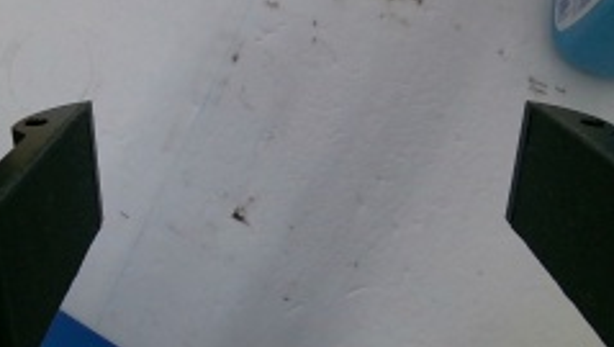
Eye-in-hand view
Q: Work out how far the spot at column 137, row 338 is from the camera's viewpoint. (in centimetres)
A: 26.5 centimetres
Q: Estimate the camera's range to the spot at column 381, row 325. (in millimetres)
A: 253 millimetres
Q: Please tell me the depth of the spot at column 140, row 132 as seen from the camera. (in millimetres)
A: 271 millimetres
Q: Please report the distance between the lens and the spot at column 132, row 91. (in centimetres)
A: 27.3 centimetres
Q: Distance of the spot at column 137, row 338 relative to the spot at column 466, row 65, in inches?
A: 7.8 inches
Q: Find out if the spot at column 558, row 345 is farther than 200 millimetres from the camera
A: Yes
